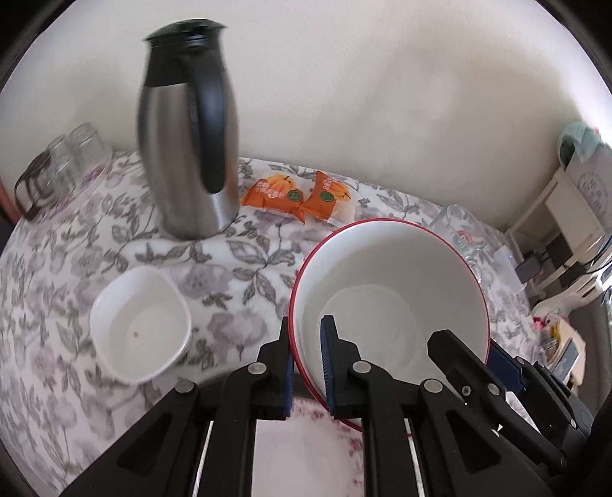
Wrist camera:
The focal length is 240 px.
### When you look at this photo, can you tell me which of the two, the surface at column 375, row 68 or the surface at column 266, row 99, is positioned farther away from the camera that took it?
The surface at column 266, row 99.

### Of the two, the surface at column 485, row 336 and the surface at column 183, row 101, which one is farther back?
The surface at column 183, row 101.

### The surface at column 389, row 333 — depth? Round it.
15 centimeters.

